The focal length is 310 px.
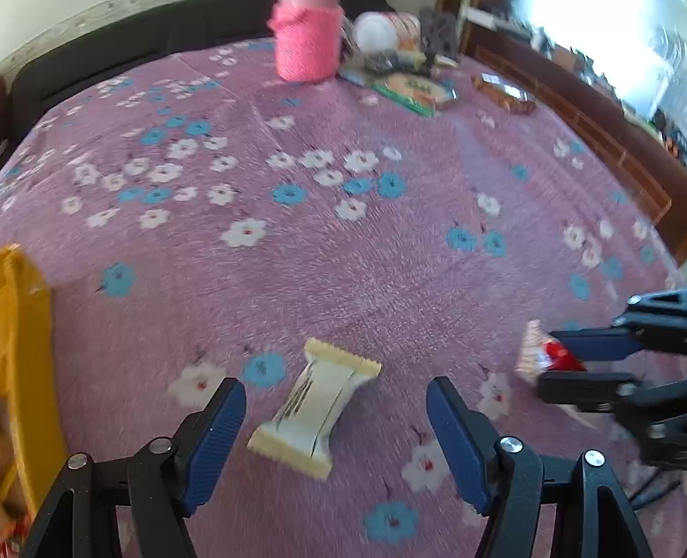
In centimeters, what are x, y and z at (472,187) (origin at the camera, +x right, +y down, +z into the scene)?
(10.7, -7.7, 23.8)

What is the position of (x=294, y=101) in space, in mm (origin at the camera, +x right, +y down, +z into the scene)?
(-50, -185, 286)

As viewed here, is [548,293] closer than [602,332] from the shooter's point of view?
No

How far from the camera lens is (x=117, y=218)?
179 mm

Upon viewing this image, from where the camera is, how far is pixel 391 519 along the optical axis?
104mm

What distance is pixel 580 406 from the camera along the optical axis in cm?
10.3

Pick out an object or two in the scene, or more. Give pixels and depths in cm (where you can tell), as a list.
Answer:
- pink knitted bottle (308, 42): 28.5 cm
- green packet (412, 88): 31.9 cm
- cream snack packet (315, 409): 11.9 cm
- white jar (377, 29)
- yellow tray (28, 353)

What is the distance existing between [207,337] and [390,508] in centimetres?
11.7

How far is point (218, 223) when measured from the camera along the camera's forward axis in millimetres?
184

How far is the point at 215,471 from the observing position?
0.07m

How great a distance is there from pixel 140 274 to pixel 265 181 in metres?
0.11

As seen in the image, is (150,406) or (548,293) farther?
(548,293)

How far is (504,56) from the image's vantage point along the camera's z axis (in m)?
0.87

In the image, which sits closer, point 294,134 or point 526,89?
point 294,134

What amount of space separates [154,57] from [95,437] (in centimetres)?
142.2

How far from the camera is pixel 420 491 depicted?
4.41 inches

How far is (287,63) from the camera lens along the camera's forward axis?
31.2cm

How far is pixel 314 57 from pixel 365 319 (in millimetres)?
321
